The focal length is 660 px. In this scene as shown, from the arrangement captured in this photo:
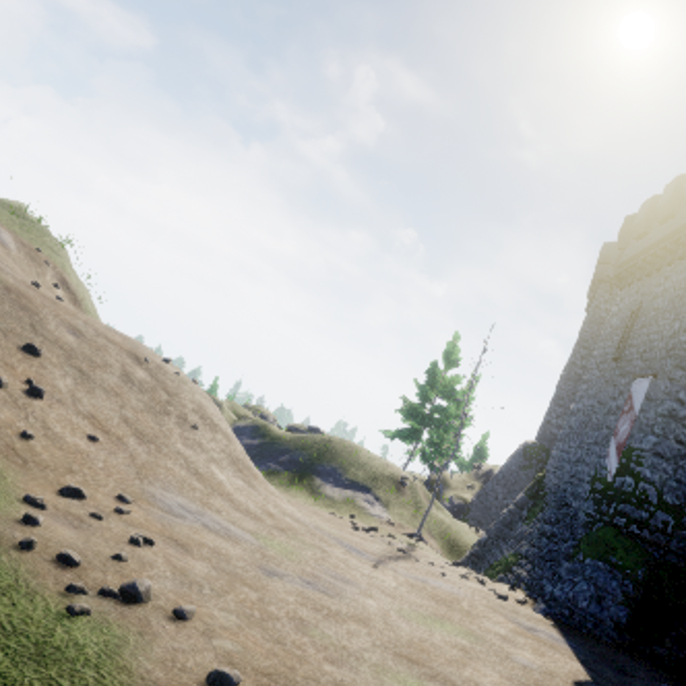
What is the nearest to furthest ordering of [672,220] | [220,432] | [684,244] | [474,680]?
1. [474,680]
2. [220,432]
3. [684,244]
4. [672,220]

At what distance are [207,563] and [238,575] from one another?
459 millimetres

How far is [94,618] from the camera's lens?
6.92 meters

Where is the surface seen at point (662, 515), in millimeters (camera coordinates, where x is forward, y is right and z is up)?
(19148, 9870, -5363)

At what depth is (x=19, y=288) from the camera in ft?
56.9

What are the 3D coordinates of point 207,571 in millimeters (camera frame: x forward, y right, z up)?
(9446, -1688, -3020)

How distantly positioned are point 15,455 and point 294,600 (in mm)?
4433

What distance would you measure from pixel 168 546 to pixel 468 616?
678cm

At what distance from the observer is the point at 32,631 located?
21.3 feet

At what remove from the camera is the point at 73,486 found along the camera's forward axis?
33.6 feet

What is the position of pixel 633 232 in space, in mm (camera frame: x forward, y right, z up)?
(28402, 13410, 5096)

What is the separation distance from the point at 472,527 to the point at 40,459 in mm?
33971

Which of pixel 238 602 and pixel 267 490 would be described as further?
pixel 267 490

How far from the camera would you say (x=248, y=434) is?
35146mm

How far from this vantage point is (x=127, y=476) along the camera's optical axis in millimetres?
12208

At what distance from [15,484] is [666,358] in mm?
18601

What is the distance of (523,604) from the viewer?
18986 mm

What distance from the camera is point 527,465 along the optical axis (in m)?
47.2

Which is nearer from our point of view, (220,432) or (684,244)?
(220,432)

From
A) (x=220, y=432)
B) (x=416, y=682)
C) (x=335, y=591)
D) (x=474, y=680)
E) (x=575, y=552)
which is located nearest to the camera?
(x=416, y=682)

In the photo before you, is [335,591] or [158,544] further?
[335,591]

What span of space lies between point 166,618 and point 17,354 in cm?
813

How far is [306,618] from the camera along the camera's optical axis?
9.18 m
